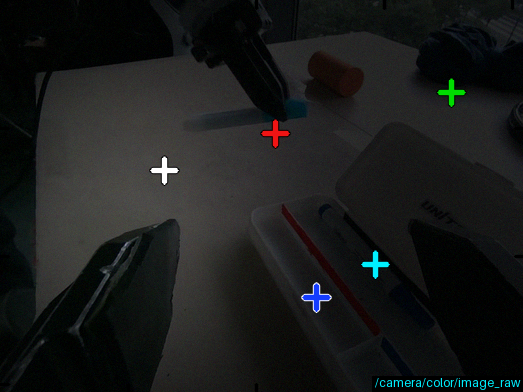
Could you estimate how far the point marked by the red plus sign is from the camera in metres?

0.412

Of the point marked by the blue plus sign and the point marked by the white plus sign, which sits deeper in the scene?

point marked by the white plus sign

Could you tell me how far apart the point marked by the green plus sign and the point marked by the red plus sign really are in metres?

0.336

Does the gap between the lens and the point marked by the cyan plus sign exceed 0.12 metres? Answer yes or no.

Yes

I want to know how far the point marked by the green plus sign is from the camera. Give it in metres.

0.531

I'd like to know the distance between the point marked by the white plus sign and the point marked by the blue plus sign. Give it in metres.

0.209

